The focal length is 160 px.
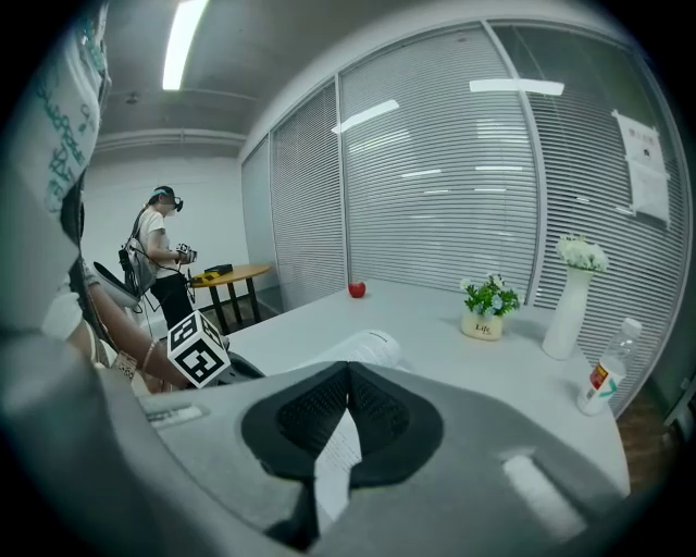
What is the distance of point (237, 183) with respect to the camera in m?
2.330

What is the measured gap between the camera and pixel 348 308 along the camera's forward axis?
673mm

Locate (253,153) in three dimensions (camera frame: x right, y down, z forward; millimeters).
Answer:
(-1441, -1895, 1890)

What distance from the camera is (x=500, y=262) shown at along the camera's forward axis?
2.029ft

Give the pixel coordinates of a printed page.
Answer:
(335, 458)

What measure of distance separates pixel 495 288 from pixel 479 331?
130mm

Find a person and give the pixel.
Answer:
(164, 262)

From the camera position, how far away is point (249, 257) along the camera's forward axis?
2.641 m

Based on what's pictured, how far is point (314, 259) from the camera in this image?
147.5 centimetres

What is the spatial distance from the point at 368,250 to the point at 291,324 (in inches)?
28.77

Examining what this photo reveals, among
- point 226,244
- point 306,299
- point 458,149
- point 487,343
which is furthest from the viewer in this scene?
point 226,244

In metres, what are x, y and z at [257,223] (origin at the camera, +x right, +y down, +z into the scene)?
(-1.360, -0.831, 2.145)

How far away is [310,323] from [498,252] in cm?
89.2

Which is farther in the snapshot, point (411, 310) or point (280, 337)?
point (411, 310)

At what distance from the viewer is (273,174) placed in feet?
5.353

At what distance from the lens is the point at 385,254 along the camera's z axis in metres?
1.019

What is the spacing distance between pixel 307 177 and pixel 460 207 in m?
1.247

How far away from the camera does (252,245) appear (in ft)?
7.950

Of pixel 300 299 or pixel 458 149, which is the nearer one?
pixel 458 149
